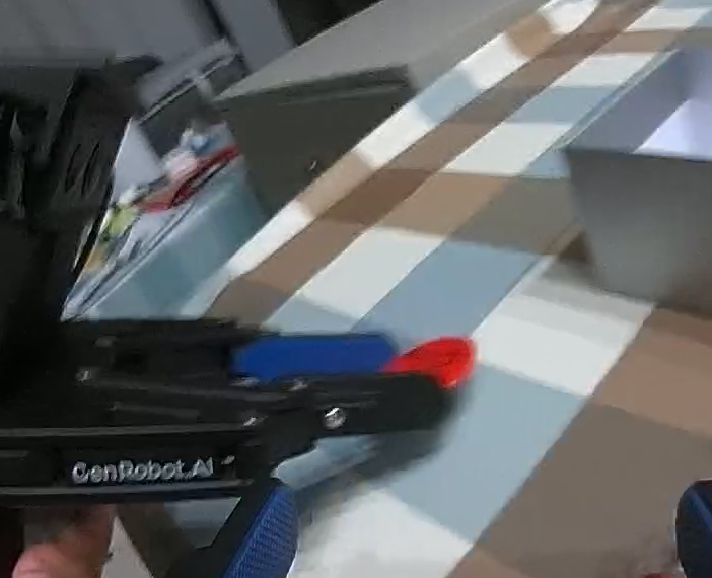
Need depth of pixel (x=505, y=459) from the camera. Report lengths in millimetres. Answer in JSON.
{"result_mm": 188}
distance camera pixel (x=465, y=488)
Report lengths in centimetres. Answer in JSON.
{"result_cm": 18.6}
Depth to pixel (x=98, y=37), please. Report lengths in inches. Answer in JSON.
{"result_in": 115.6}
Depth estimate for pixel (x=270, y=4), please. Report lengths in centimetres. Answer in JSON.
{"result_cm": 279.2}
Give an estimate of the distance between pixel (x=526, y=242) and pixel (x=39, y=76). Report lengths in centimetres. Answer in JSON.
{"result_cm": 21.9}
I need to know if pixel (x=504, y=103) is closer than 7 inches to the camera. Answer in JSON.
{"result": false}
